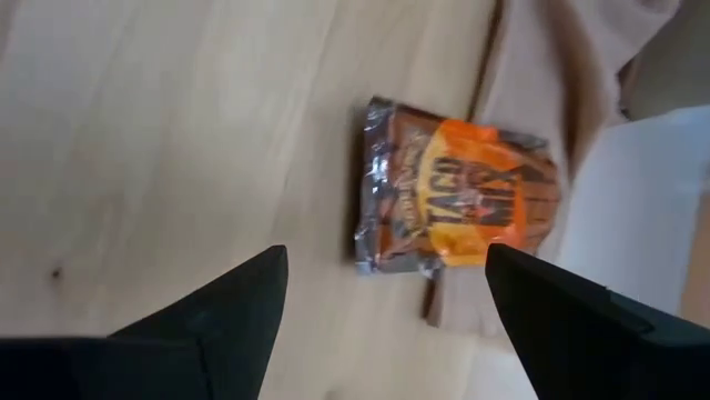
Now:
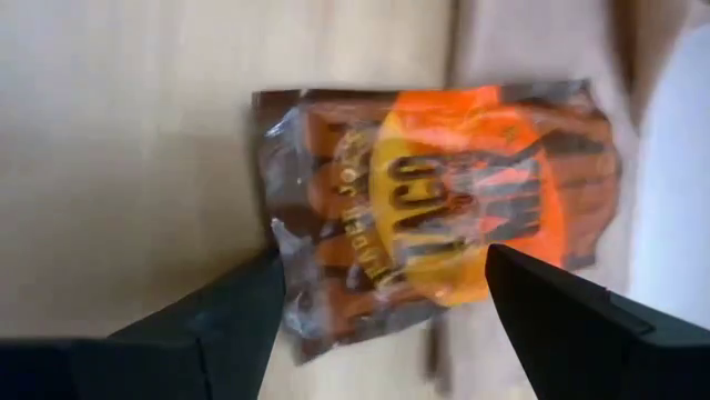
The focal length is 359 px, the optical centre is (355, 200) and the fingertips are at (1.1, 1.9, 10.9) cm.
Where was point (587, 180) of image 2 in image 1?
[541, 199]
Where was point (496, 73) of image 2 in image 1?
[497, 122]
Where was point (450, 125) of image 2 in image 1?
[469, 145]
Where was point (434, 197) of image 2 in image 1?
[453, 187]
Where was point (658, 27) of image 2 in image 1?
[591, 120]
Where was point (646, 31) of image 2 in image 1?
[584, 121]
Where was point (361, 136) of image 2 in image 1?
[419, 138]
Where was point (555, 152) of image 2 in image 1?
[525, 178]
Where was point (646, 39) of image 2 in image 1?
[583, 126]
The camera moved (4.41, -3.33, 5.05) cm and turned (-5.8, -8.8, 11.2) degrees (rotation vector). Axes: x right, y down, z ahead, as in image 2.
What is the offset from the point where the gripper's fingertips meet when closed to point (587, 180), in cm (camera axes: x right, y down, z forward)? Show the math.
Same point in image 1: (541, 199)
Lens distortion: small
With the camera's turn undone = (541, 199) rotated by (5.8, 8.8, -11.2) degrees = (612, 115)
Disparity in y = 115 - 180 = -65 px
Pixels from centre = 115 - 200 = -85 px
Depth = (focal length × move down - pixels from centre × move ahead) / disparity = (359 × (-3.33) - (-85) × 5.05) / (-65) = (-1195.47 - (-429.25)) / (-65) = -766.22 / (-65) = 11.8 cm
Right of the camera = (x - centre x) × depth / focal length = (587 - 355) × 11.8 / 359 = 7.6 cm
Down from the camera = (y - centre y) × depth / focal length = (180 - 200) × 11.8 / 359 = -0.7 cm
Offset = (right, down, depth) - fingertips = (7.6, -0.7, 11.8) - (1.1, 1.9, 10.9) = (6.5, -2.6, 0.9) cm
If I closed now, would that point be between the fingertips? no
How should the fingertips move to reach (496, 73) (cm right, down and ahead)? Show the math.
Same point in image 1: (497, 122)
Lens distortion: small
With the camera's turn undone = (497, 122) rotated by (5.8, 8.8, -11.2) degrees = (547, 40)
Disparity in x = 547 - 496 = 51 px
Pixels from centre = 547 - 355 = 192 px
Depth = (focal length × move right - pixels from centre × move ahead) / disparity = (359 × 4.41 - 192 × 5.05) / 51 = (1583.19 - 969.6) / 51 = 613.59 / 51 = 12.0 cm
Right of the camera = (x - centre x) × depth / focal length = (496 - 355) × 12.0 / 359 = 4.7 cm
Down from the camera = (y - centre y) × depth / focal length = (73 - 200) × 12.0 / 359 = -4.2 cm
Offset = (right, down, depth) - fingertips = (4.7, -4.2, 12.0) - (1.1, 1.9, 10.9) = (3.6, -6.1, 1.1) cm
If I closed now, would that point be between the fingertips? no
